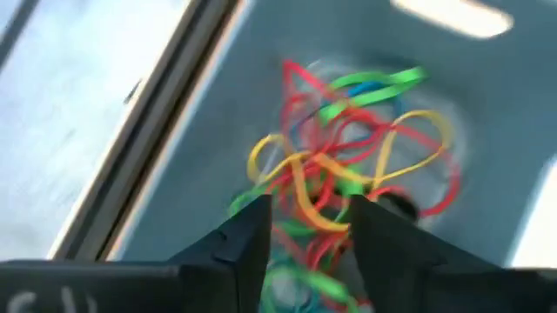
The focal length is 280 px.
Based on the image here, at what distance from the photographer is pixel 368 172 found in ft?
0.537

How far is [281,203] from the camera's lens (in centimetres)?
16.0

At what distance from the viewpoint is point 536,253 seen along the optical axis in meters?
0.160

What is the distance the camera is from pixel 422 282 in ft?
0.196

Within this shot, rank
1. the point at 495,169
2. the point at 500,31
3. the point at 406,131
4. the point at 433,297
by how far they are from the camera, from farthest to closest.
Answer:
the point at 406,131, the point at 495,169, the point at 500,31, the point at 433,297

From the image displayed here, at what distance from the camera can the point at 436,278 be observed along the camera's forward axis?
0.055 meters

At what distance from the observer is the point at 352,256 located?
0.152m

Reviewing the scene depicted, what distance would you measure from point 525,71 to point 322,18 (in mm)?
95

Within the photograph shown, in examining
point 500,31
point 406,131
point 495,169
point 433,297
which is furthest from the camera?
point 406,131

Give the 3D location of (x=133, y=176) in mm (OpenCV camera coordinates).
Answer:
(-91, 11, 173)

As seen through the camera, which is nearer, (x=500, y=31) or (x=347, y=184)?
(x=500, y=31)

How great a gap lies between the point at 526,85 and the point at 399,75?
5.6 cm

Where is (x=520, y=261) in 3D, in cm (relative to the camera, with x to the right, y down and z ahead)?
(13.8, 5.8, 16.0)

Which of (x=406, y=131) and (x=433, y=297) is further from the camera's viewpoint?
(x=406, y=131)

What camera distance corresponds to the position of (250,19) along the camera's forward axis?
0.112m

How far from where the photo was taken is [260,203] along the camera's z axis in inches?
3.82

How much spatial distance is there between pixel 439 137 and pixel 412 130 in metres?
0.016

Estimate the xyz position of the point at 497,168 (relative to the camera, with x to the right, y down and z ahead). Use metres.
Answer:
(0.112, 0.004, 0.144)

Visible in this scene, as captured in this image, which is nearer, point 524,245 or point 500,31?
point 500,31

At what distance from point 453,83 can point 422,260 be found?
130 millimetres

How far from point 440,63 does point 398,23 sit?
0.032 m

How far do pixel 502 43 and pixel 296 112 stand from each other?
4.04 inches

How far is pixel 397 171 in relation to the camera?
0.163 meters
